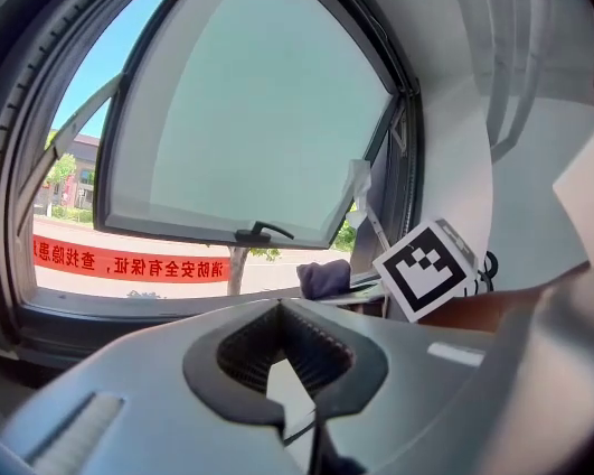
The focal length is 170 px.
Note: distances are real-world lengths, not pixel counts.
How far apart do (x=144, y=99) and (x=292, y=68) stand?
0.36 meters

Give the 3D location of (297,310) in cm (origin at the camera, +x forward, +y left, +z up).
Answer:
(9.6, 0.0, -4.3)

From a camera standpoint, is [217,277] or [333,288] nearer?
[333,288]

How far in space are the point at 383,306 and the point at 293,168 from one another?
441 millimetres

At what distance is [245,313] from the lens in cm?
9.0

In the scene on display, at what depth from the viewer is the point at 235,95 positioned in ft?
0.93

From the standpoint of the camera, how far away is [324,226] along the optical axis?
731 millimetres

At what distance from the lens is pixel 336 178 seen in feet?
2.04

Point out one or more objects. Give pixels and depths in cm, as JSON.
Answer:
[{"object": "cloth", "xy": [320, 276], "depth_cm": 24.5}]

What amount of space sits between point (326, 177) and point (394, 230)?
0.32 meters

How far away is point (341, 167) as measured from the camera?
0.61m

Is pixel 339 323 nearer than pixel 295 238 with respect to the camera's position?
Yes

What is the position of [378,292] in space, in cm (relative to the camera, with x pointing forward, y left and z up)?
(16.8, -8.5, -5.9)

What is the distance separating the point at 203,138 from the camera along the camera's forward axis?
29.7cm

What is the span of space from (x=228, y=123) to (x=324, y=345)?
0.42 m

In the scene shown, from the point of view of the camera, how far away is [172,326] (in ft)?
0.21

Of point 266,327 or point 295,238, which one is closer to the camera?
point 266,327

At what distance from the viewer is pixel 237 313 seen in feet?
0.29
